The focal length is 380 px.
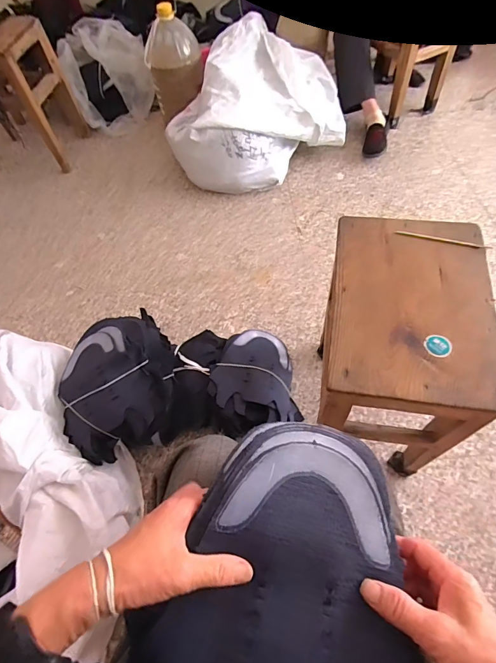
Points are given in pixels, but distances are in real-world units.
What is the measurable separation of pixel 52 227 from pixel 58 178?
0.800ft

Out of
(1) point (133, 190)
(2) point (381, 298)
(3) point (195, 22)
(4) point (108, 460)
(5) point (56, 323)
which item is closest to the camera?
(2) point (381, 298)

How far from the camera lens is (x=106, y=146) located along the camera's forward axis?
148.7cm

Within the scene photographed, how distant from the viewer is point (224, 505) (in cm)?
32.3

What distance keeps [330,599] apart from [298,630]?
0.111ft

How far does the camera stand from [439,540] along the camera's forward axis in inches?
29.41

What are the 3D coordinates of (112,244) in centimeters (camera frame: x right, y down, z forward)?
(-44.0, -28.1, 123.0)

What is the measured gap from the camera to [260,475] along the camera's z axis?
33.2 cm

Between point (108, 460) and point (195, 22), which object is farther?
point (195, 22)

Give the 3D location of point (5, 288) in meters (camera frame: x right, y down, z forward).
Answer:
(-0.739, -0.130, 1.150)

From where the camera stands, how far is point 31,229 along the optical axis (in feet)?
4.187

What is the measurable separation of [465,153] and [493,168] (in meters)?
0.114

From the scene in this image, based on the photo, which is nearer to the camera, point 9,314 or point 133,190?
point 9,314

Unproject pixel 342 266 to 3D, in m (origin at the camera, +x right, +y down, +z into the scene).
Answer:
(0.149, -0.102, 0.597)

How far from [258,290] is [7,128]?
110.4cm

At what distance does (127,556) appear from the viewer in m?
0.285

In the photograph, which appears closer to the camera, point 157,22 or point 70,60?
point 157,22

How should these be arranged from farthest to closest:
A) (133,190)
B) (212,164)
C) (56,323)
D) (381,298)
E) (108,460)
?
(133,190), (212,164), (56,323), (108,460), (381,298)

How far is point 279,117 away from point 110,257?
2.316ft

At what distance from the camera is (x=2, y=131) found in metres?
1.385

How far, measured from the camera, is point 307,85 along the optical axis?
51.25 inches

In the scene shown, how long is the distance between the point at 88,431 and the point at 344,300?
0.552 metres

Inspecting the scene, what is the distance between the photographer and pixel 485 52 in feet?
5.767
